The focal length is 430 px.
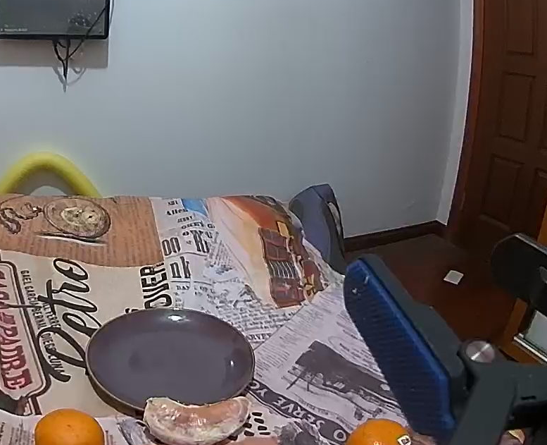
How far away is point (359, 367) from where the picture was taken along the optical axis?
542mm

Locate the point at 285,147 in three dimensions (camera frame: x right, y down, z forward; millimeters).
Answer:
(53, -315, 1817)

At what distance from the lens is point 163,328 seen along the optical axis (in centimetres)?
54.4

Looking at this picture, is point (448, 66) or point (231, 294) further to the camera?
point (448, 66)

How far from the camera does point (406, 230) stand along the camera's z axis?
7.880ft

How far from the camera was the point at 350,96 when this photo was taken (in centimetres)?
188.3

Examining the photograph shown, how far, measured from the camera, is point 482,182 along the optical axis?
2.177 meters

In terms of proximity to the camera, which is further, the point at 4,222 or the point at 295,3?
the point at 295,3

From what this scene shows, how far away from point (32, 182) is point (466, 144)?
215.3 cm

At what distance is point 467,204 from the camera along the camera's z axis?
7.532 ft

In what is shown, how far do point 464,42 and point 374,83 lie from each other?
70.5 cm

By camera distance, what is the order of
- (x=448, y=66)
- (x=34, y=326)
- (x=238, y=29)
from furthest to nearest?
(x=448, y=66) > (x=238, y=29) > (x=34, y=326)

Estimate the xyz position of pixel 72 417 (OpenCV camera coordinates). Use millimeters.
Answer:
(-167, 188, 340)

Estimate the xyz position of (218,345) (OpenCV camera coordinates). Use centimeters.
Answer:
(-6.3, 15.8, 53.5)

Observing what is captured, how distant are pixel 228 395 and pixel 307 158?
153.3cm

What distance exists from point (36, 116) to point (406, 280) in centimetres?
174.0

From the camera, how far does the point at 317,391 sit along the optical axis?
49.4 centimetres

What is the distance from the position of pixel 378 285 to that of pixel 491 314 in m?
1.928

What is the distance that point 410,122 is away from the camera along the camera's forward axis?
2123 mm

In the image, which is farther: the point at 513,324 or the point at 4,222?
the point at 513,324

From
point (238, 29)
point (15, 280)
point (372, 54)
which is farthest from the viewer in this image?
point (372, 54)

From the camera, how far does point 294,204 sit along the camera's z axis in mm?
1803

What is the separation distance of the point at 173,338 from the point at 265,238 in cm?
33.1
